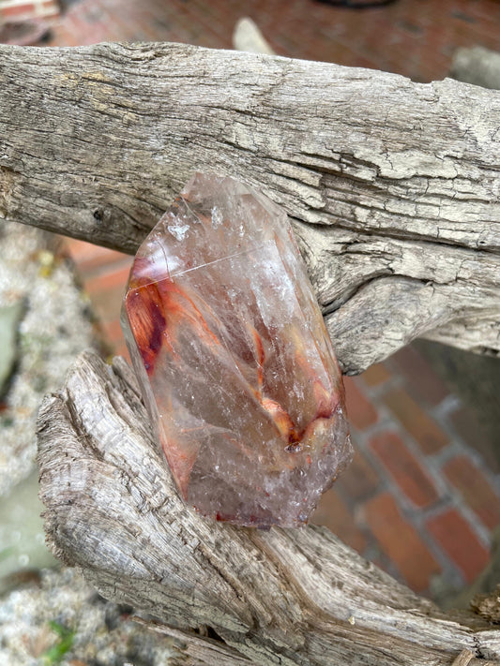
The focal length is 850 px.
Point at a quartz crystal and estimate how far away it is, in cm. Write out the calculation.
Pixel: (234, 359)
Edges: (195, 176), (274, 522)
Span in pixels = sqrt((274 - 195)**2 + (522 - 176)**2) = 355 px
Real span ~ 9.2 cm
Depth = focal length * real span / span in pixels = 850 * 9.2 / 355 = 22.0 cm
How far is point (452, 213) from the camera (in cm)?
22.7
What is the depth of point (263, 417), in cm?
22.0
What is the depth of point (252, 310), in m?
0.22
